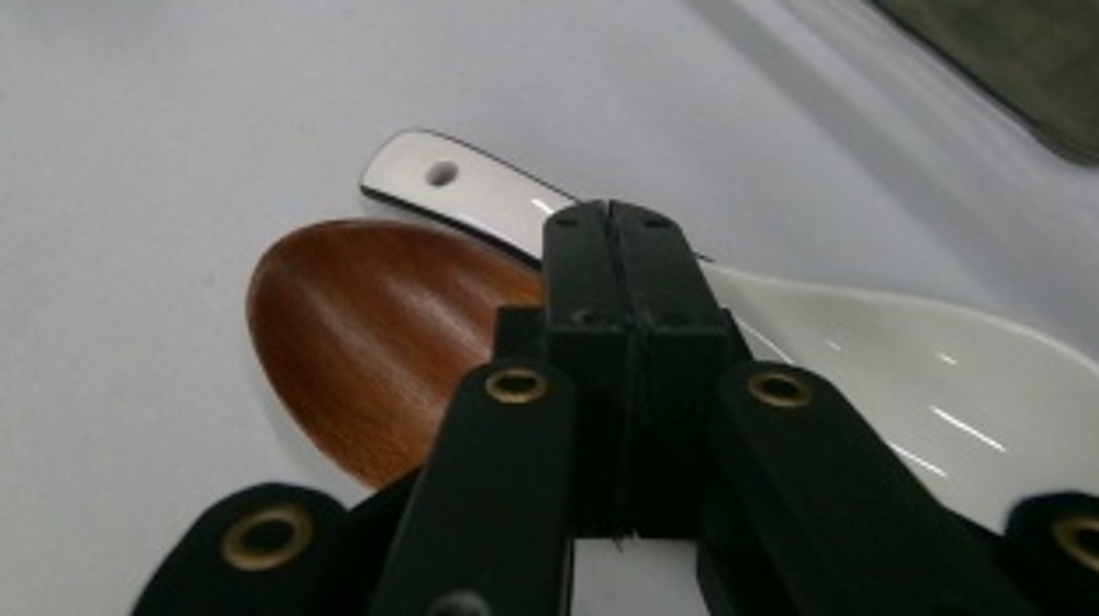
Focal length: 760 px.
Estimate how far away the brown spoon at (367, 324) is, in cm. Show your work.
True size ≈ 3.2 cm
Endpoints: (299, 418), (435, 231)
Apparent size = sqrt((435 - 299)^2 + (418 - 231)^2) = 231 px
Distance from the camera = focal length * true size / apparent size = 760 * 3.2 / 231 = 10.5 cm
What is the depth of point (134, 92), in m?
0.172
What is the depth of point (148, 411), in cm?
13.5
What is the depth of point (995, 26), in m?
0.137
